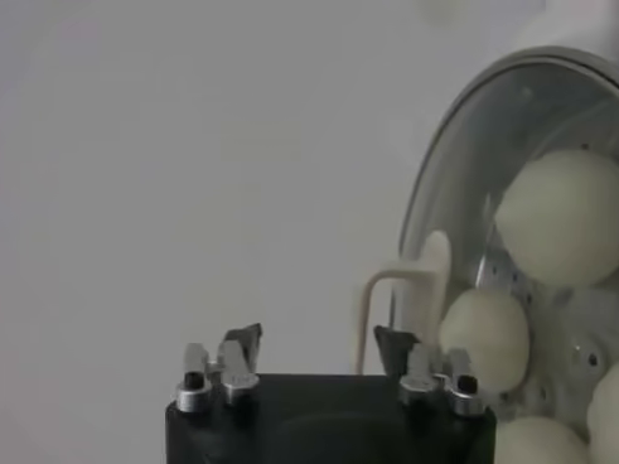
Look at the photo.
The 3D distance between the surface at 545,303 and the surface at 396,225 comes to 26 centimetres.
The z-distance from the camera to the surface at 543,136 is 25 centimetres.
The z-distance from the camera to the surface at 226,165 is 51 centimetres.
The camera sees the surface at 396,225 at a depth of 53 centimetres.
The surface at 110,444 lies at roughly 53 centimetres from the camera.
